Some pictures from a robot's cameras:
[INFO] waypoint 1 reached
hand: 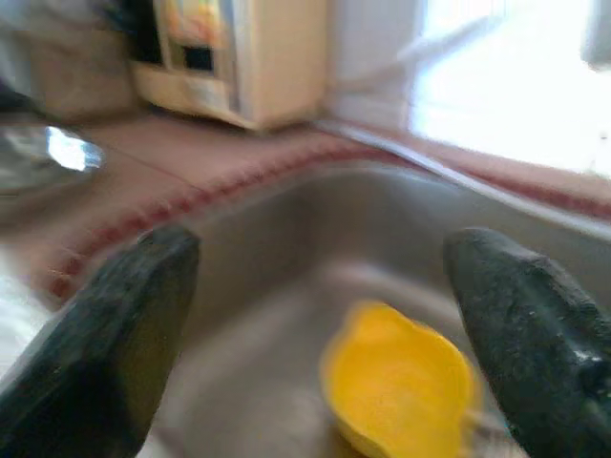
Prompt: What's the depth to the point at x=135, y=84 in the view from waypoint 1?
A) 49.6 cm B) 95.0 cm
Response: A

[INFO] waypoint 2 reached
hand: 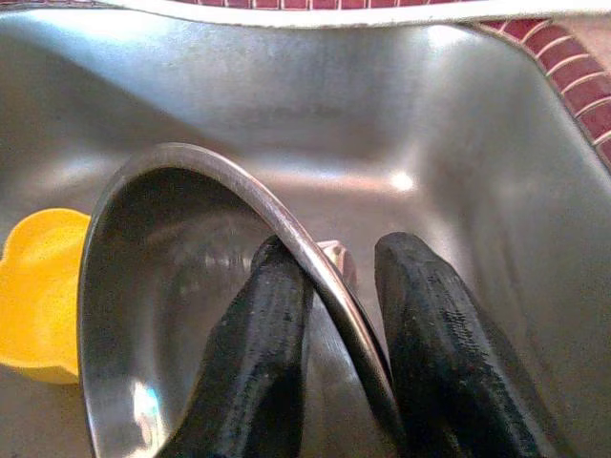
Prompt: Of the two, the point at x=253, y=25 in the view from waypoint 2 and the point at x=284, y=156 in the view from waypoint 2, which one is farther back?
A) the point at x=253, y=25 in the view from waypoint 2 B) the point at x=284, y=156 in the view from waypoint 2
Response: B

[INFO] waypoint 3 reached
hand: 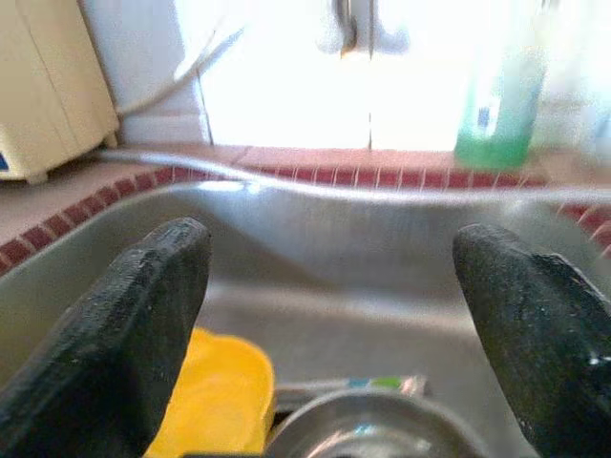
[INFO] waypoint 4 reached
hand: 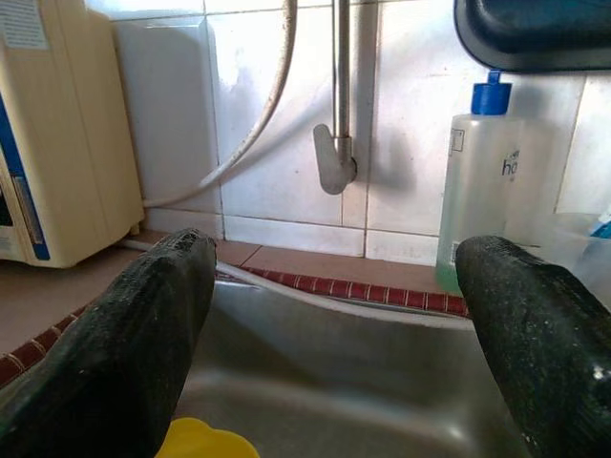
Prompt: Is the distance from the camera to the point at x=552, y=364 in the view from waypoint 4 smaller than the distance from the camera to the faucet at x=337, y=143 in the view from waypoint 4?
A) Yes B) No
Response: A

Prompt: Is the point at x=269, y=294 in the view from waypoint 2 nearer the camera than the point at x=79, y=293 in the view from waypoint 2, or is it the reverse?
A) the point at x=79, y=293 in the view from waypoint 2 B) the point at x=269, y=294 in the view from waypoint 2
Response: B

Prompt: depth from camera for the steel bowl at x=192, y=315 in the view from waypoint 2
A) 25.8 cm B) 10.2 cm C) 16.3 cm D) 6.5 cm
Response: C

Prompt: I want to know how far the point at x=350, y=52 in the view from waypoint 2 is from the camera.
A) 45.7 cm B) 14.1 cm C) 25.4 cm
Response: C

